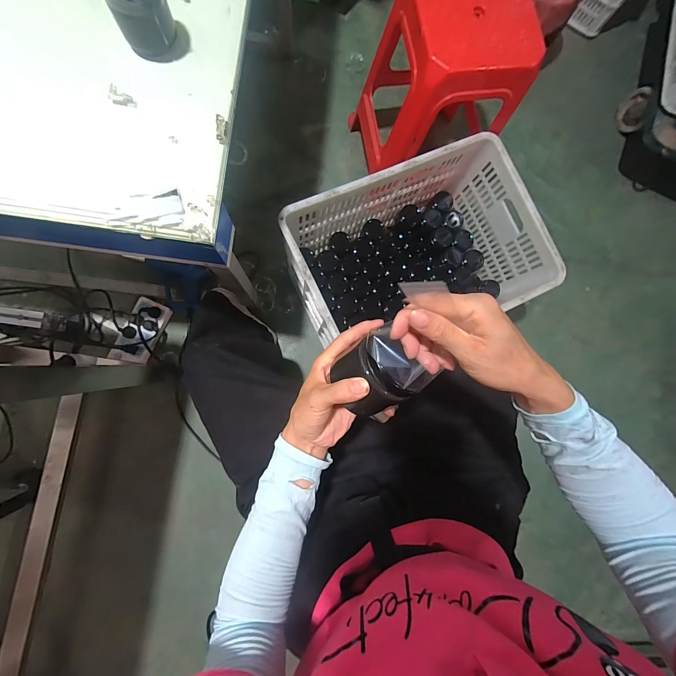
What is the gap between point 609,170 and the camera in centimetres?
116.3

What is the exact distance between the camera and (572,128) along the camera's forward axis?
1.157 m

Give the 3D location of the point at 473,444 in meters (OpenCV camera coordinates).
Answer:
(0.206, 0.161, 0.457)

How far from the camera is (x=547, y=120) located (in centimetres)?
114.2

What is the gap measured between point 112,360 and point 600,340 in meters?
1.592

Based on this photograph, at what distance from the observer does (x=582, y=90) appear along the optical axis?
1.110 meters

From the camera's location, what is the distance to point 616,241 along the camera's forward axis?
1170mm

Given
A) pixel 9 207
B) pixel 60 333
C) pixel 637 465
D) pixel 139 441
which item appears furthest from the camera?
pixel 139 441

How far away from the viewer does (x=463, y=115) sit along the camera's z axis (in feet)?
3.357

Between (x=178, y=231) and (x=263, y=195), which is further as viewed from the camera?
(x=263, y=195)

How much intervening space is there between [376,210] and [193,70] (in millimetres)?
563

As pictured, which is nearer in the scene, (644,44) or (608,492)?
(608,492)

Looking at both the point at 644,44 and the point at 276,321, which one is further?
the point at 644,44

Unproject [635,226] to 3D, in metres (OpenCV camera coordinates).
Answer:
(1.120, -0.420, 1.137)

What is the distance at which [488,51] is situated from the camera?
2.113ft

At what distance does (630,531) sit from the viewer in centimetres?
25.7

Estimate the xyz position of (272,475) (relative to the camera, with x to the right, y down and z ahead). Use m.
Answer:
(-0.066, 0.139, 0.305)

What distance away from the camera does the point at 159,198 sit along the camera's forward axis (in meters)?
0.389

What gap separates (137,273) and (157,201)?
2.523ft

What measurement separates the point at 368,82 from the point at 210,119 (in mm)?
697

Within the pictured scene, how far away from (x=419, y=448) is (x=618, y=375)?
104.0 cm

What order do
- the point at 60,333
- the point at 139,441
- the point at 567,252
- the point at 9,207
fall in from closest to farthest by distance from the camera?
the point at 9,207, the point at 60,333, the point at 139,441, the point at 567,252

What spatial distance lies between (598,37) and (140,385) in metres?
1.998
